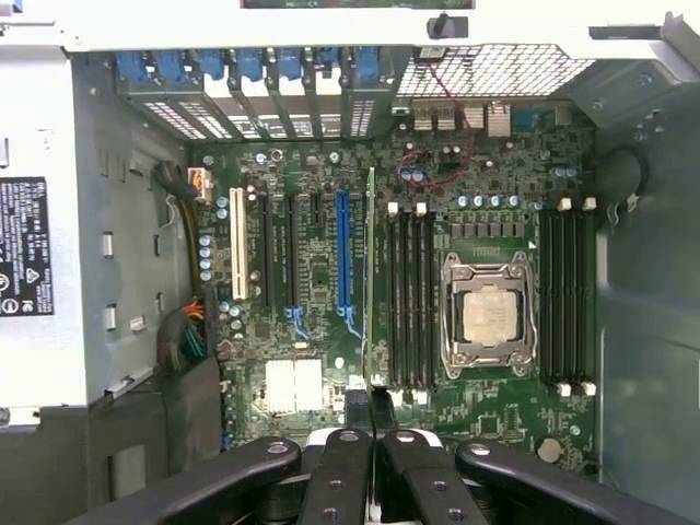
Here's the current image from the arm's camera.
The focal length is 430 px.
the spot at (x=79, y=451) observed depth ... 0.200m
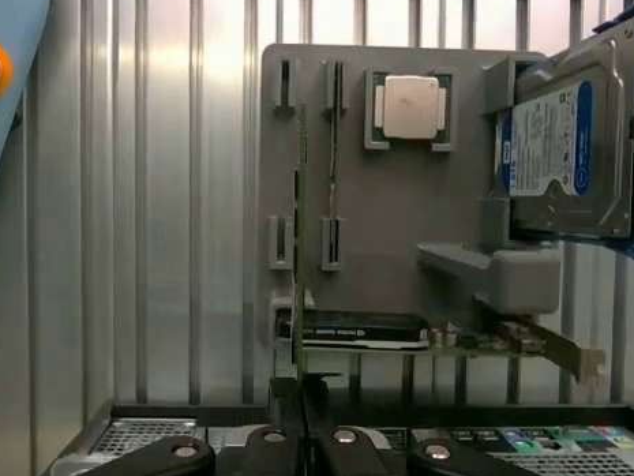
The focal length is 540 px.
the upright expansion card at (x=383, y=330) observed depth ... 0.324m
